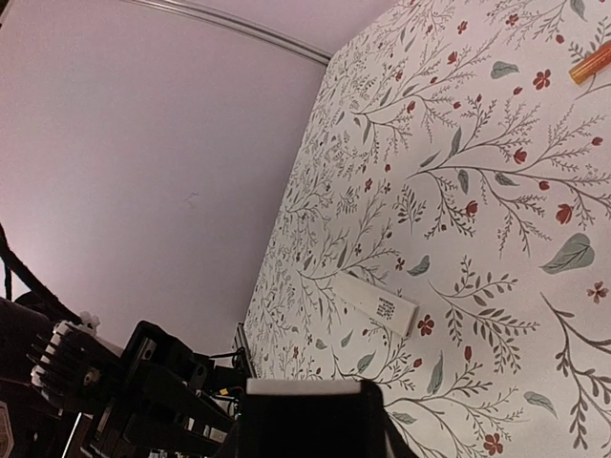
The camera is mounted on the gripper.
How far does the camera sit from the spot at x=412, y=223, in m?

Roughly 0.279 m.

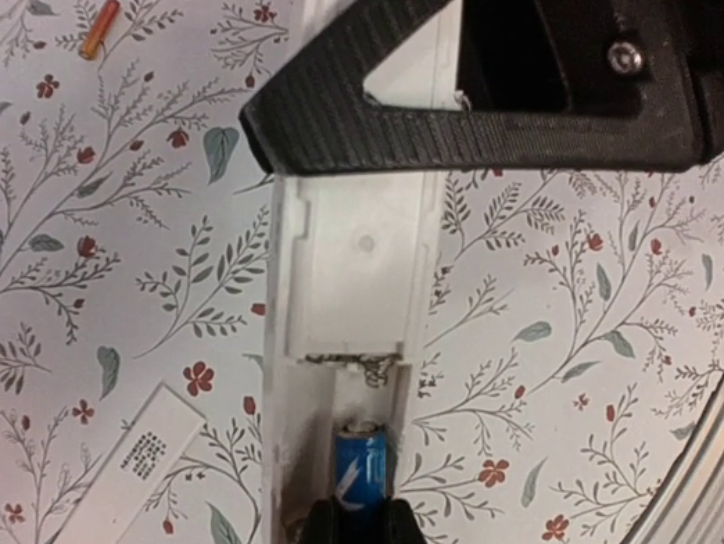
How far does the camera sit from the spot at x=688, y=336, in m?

Roughly 0.280 m.

